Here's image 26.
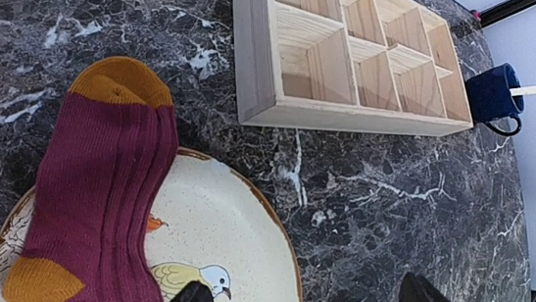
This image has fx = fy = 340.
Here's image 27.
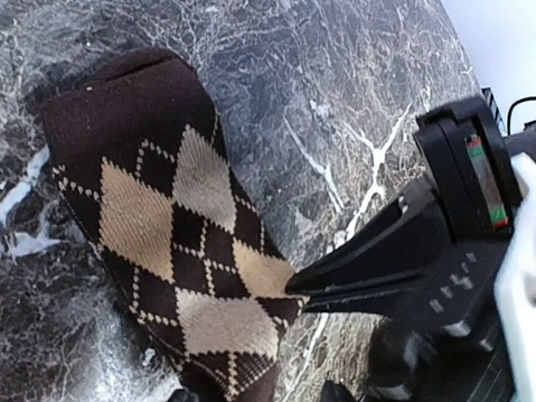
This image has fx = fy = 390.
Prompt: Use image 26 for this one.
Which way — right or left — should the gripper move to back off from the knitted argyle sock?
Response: right

